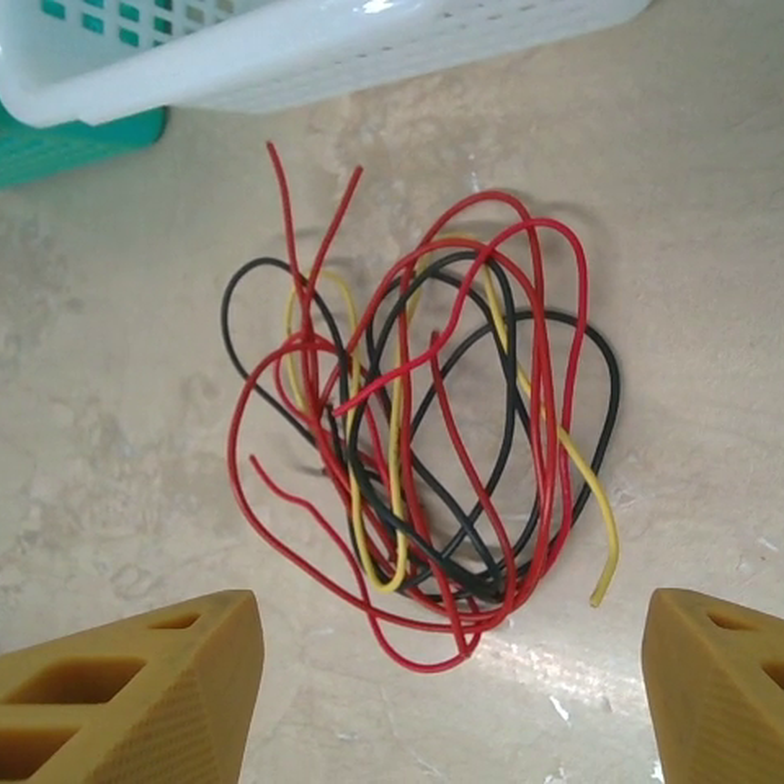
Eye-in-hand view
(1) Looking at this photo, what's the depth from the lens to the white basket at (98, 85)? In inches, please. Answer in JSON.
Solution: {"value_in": 8.0}
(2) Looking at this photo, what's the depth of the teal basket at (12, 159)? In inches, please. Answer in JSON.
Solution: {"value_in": 13.3}
